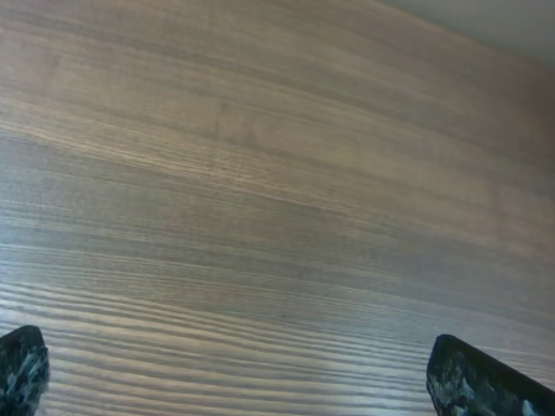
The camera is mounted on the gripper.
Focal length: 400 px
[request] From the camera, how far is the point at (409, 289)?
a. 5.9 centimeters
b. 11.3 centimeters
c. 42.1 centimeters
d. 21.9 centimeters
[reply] c
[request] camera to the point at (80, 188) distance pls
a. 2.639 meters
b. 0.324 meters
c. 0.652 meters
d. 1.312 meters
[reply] b
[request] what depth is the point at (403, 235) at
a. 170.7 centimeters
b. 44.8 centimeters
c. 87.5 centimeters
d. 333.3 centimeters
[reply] b
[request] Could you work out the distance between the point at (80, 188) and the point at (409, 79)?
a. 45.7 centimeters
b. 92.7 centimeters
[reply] a
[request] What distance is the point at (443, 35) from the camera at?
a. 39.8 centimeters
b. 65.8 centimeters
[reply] b
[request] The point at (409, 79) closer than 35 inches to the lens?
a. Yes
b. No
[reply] a
